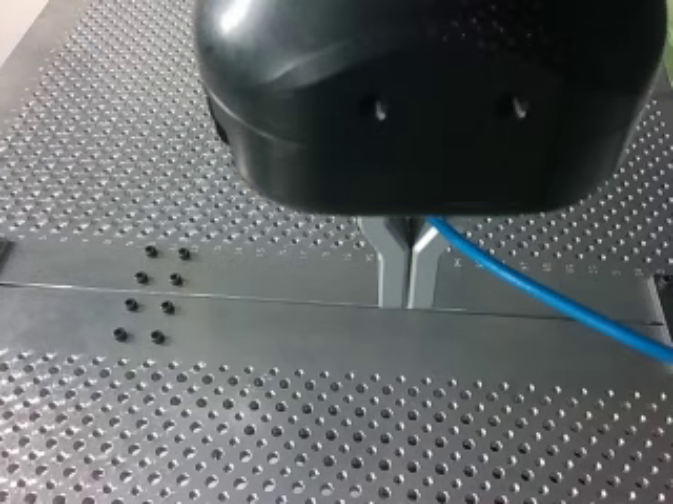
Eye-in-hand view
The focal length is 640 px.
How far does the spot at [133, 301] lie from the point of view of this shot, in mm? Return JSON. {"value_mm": 543}
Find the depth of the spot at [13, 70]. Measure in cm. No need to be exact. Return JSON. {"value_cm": 77}
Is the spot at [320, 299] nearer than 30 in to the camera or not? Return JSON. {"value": true}
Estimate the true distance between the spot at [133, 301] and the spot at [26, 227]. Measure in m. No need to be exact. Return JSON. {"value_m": 0.15}
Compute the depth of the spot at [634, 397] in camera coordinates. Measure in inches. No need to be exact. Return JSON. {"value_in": 19}
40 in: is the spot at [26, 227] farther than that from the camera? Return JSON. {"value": false}
